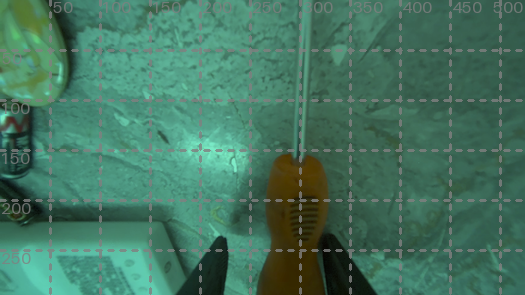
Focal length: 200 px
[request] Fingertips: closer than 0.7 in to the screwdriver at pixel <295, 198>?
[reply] No.
